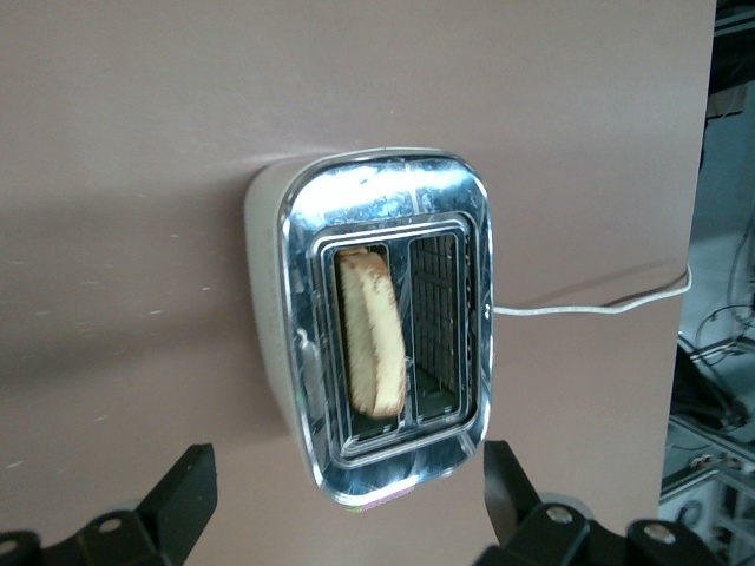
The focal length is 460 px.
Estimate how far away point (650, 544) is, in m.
0.092
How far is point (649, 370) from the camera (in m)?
0.712
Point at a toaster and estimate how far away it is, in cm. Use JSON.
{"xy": [407, 205], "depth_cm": 28.8}
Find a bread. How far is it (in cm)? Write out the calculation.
Pixel: (375, 353)
Edges: (365, 248), (381, 416)
Apparent size = sqrt((381 - 365)^2 + (416 - 248)^2) = 169 px
Actual size: about 10.9 cm
Distance = focal length * actual size / apparent size = 460 * 10.9 / 169 = 29.7 cm
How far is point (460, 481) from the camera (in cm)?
61.0
